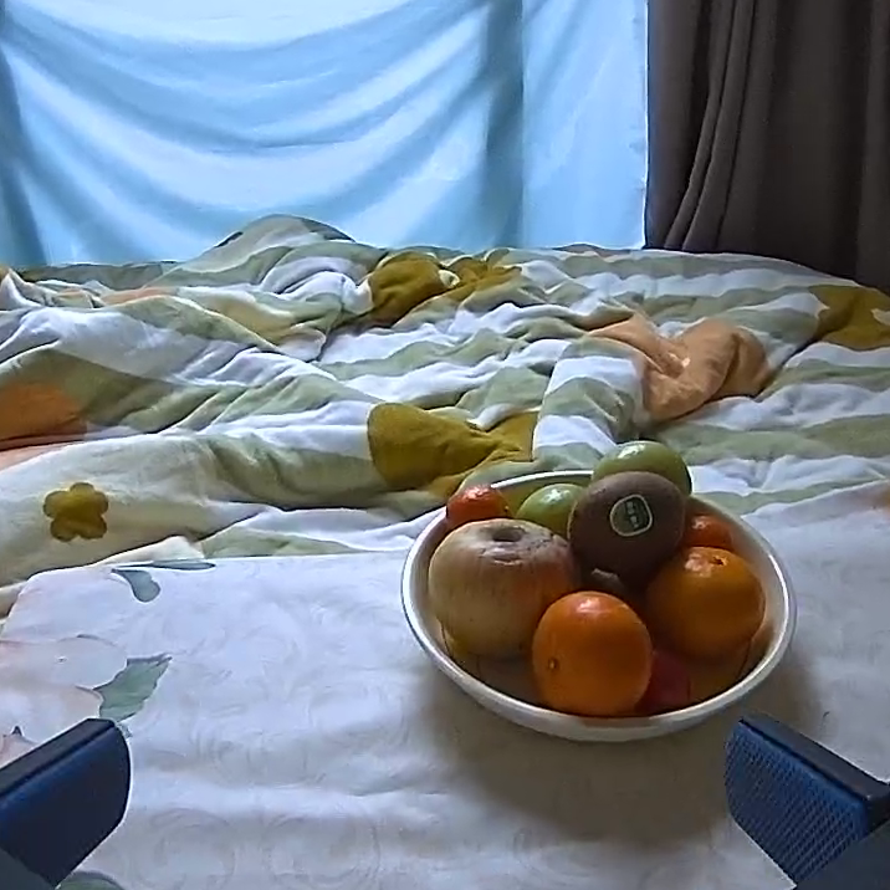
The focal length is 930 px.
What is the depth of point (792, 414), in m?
0.999
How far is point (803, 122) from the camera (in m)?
1.380
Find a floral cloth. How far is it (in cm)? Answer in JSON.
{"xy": [327, 767], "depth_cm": 40.2}
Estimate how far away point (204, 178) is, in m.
1.538
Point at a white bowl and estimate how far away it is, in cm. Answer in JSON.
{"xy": [781, 630], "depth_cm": 41.8}
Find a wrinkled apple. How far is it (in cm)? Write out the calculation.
Pixel: (501, 587)
Edges: (425, 589), (570, 593)
Size in pixels = sqrt((570 - 425)^2 + (593 - 589)^2) = 145 px
Real size ≈ 6.7 cm
Depth = focal length * real size / size in pixels = 930 * 6.7 / 145 = 43.0 cm
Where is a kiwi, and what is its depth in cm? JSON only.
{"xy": [628, 527], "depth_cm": 42.3}
